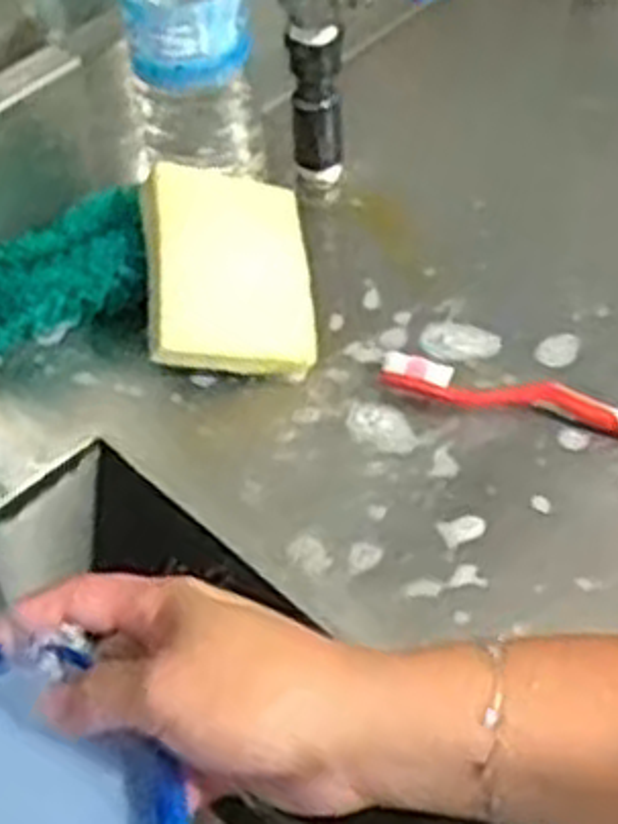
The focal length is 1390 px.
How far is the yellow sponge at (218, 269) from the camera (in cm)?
67.3
